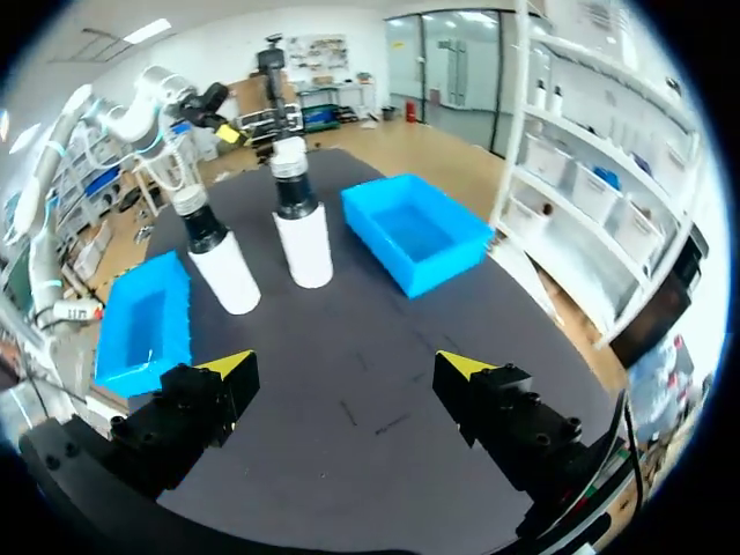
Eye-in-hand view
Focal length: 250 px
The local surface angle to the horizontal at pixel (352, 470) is 0 degrees.
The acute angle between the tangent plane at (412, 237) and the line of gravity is 89 degrees.
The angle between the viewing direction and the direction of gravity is 41 degrees.
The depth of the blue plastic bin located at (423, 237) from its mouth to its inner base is 6.8 centimetres.
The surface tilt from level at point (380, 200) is 84 degrees.
